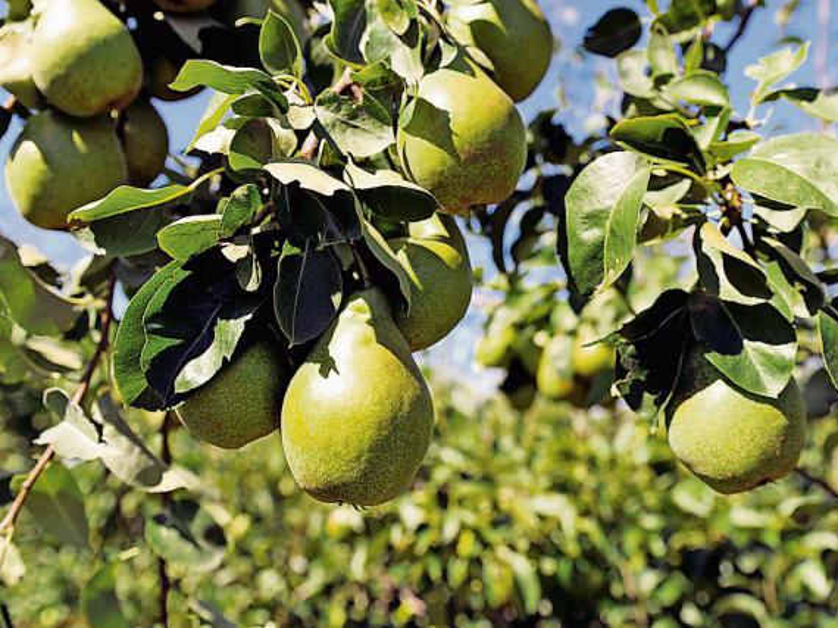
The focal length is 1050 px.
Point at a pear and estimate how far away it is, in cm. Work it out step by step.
Position in the image: (357, 409)
Edge pixels: (349, 503), (371, 290)
Span in the image = √((371 − 349)² + (503 − 290)²) = 214 px
True span ≈ 8.4 cm
Depth = focal length × true span ÷ span in the image = 1050 × 8.4 ÷ 214 = 41.2 cm
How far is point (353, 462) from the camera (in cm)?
40.8
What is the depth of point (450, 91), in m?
0.459
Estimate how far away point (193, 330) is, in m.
0.417
